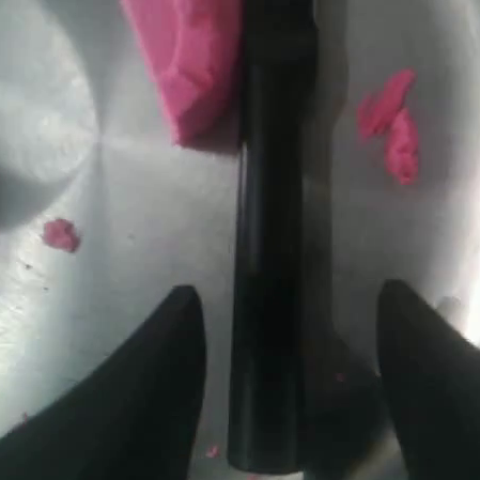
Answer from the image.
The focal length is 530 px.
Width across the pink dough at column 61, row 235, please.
Something like 1.1 centimetres.

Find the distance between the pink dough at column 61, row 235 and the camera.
I'd say 16.3 centimetres.

